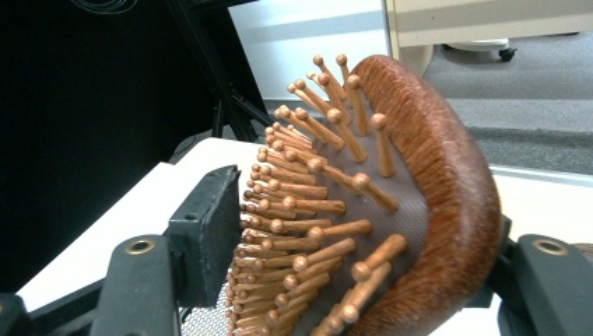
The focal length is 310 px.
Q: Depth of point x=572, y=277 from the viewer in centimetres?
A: 6.2
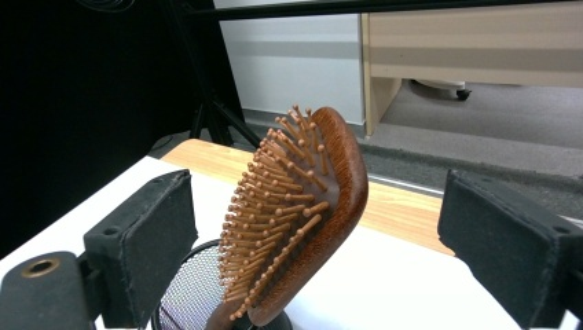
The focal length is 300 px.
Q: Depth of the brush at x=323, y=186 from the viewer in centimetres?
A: 12.9
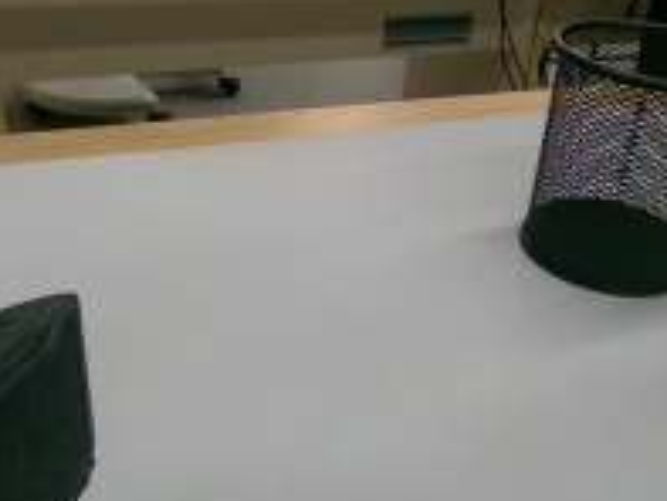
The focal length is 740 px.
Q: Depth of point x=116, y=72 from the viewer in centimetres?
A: 143.6
